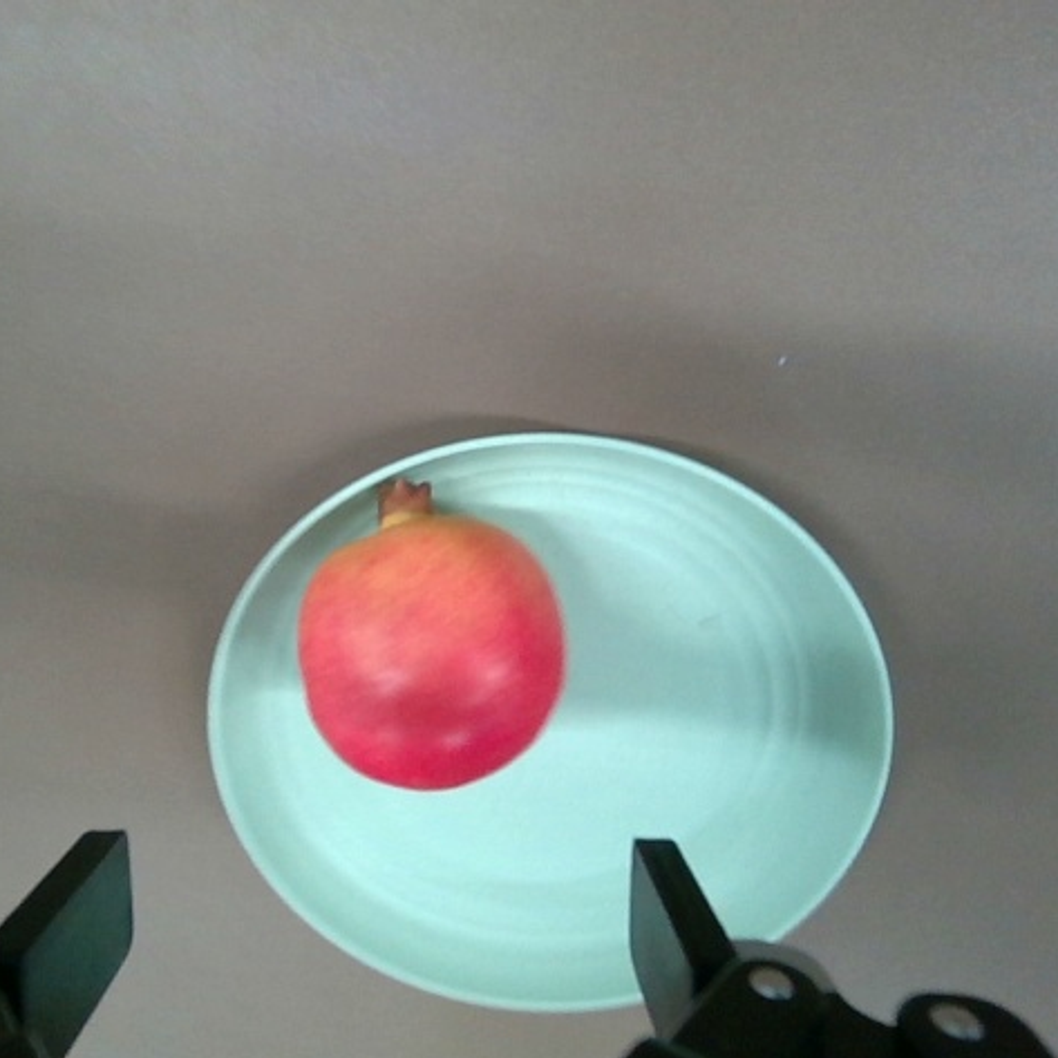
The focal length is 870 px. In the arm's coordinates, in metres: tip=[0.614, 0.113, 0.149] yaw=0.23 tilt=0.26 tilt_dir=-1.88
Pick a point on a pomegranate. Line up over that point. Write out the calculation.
Pomegranate: at (432, 636)
Spot straight below the gripper: (440, 670)
Offset right in the image ≈ -0.002 m
Offset up in the image ≈ 0.008 m
Image right, in the arm's axes = (cos(yaw), sin(yaw)) = (cos(0.23), sin(0.23)) = (0.974, 0.228)
Image up, in the arm's axes = (-sin(yaw), cos(yaw)) = (-0.228, 0.974)
Move = offset right · image right + offset up · image up = -0.002 · (0.974, 0.228) + 0.008 · (-0.228, 0.974) = (-0.004, 0.007) m
New position = tip + move = (0.614, 0.113) + (-0.004, 0.007) = (0.610, 0.120) m
Distance to move = √((-0.004)² + 0.007²) = 0.008 m
Lined up already (within 0.02 m)? 0.008 < 0.02, so yes
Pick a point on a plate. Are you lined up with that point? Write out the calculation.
Plate: at (721, 725)
Spot straight below the gripper: (440, 670)
Offset right in the image ≈ 0.090 m
Offset up in the image ≈ -0.054 m
Image right, in the arm's axes = (cos(yaw), sin(yaw)) = (cos(0.23), sin(0.23)) = (0.974, 0.228)
Image up, in the arm's axes = (-sin(yaw), cos(yaw)) = (-0.228, 0.974)
Move = offset right · image right + offset up · image up = 0.090 · (0.974, 0.228) + (-0.054) · (-0.228, 0.974) = (0.100, -0.032) m
New position = tip + move = (0.614, 0.113) + (0.100, -0.032) = (0.714, 0.081) m
Distance to move = √(0.100² + (-0.032)²) = 0.105 m
Lined up (within 0.02 m)? 0.105 ≥ 0.02, so no
